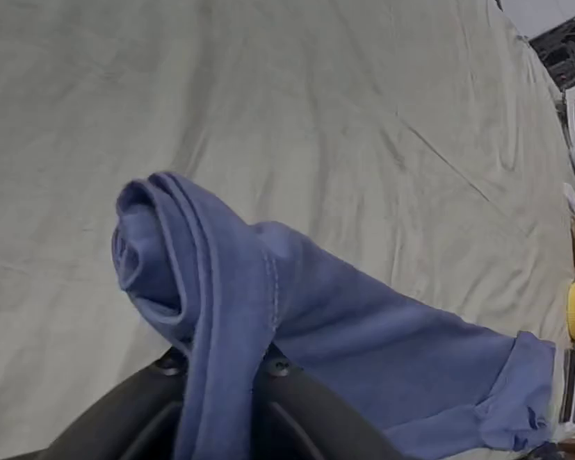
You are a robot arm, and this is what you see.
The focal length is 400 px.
[request] Which is the far one, the point at [132, 15] or the point at [95, 231]?
[reply] The point at [132, 15], I'd say.
[request] In terms of depth, which comes first from the camera: the point at [304, 228] or the point at [482, 142]?
[reply] Closer: the point at [304, 228]
[request] Range to the point at [199, 116]? A rough figure will do.
[reply] 25 centimetres.
[request] Measured from the camera, is the point at [536, 125] farther than the point at [284, 73]?
[reply] yes
